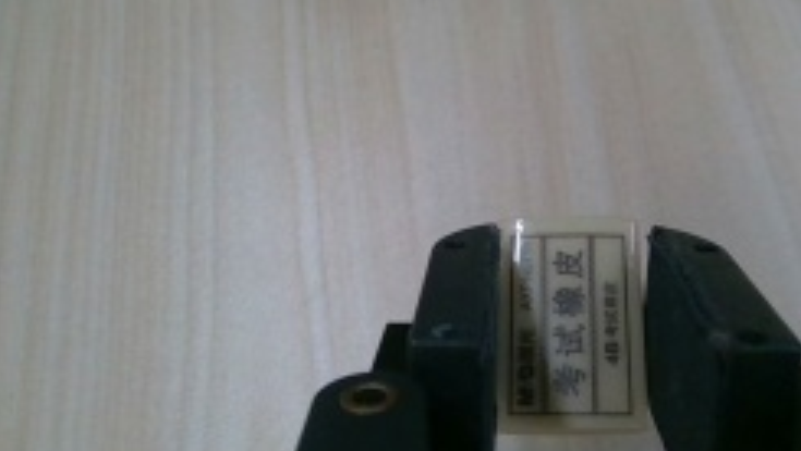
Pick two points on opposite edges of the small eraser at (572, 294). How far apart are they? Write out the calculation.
Actual span ≈ 2.7 cm
Endpoints: (572, 220), (572, 433)
Span in pixels = 433 - 220 = 213 px
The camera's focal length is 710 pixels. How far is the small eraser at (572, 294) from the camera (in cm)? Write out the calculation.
Depth = focal length · actual span / span in pixels = 710 · 2.7 / 213 = 9.0 cm
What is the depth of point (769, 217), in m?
0.16
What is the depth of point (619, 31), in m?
0.18
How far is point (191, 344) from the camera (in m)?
0.15
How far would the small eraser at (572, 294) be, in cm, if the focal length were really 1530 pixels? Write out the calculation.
Depth = focal length · actual span / span in pixels = 1530 · 2.7 / 213 = 19.4 cm
